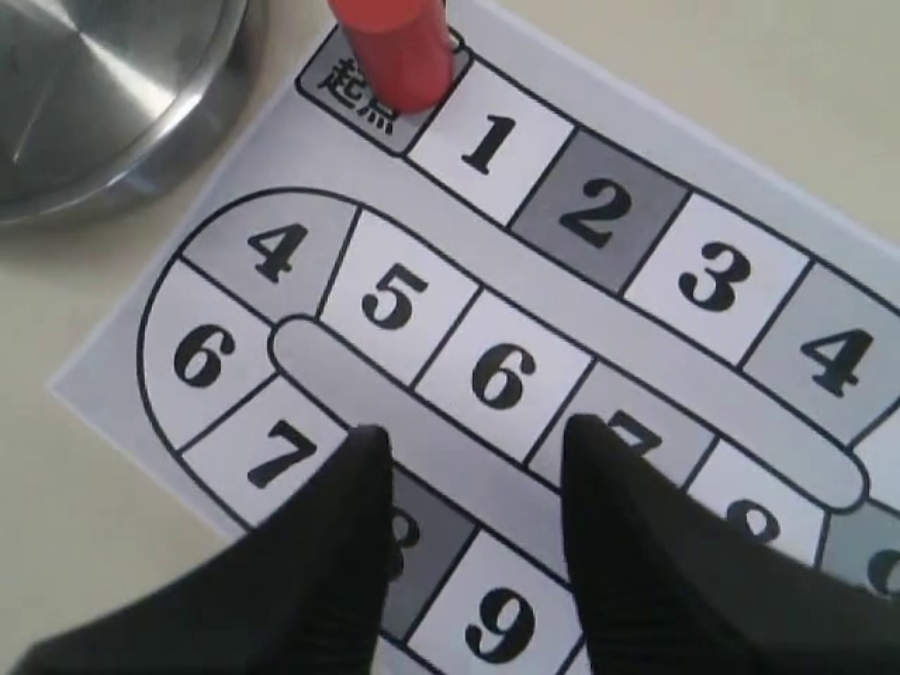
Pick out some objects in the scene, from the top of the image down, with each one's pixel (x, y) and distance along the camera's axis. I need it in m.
red cylinder: [402, 48], 0.215 m
silver metal bowl: [106, 106], 0.270 m
white paper game board: [522, 253], 0.246 m

